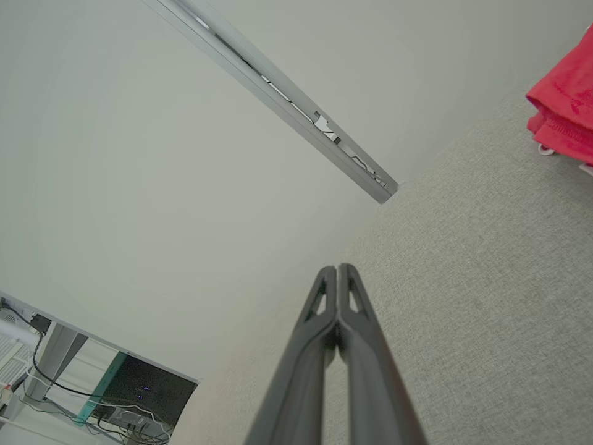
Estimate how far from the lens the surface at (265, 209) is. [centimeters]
79.4cm.

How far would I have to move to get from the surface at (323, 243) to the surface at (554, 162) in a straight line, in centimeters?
Roughly 62.4cm.

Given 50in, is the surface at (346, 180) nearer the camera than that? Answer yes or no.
Yes.

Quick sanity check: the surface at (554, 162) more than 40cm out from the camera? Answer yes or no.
No.

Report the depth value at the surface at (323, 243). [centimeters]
Roughly 82.1cm from the viewpoint.

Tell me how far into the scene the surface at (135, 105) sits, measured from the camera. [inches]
I'd say 28.0in.

